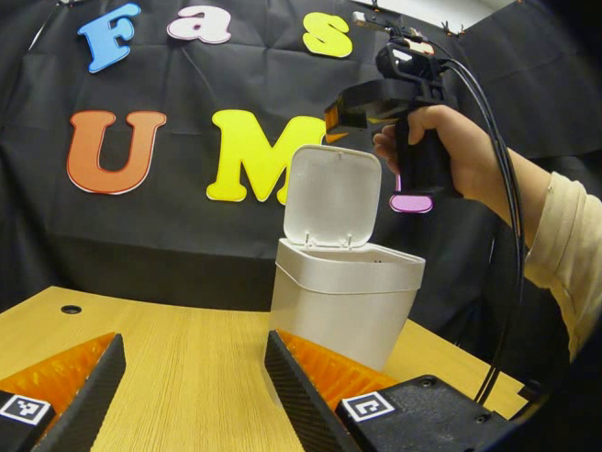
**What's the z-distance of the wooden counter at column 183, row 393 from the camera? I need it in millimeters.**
Depth: 342 millimeters.

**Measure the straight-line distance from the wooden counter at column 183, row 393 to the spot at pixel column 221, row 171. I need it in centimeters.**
Straight line: 59.6 centimeters.

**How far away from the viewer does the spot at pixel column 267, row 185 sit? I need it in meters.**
Depth: 0.770 meters.

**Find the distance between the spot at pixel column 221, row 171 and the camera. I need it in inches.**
28.8 inches.

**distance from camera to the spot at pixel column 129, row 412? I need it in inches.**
I'd say 10.3 inches.

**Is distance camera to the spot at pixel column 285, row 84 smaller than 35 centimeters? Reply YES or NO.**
NO.

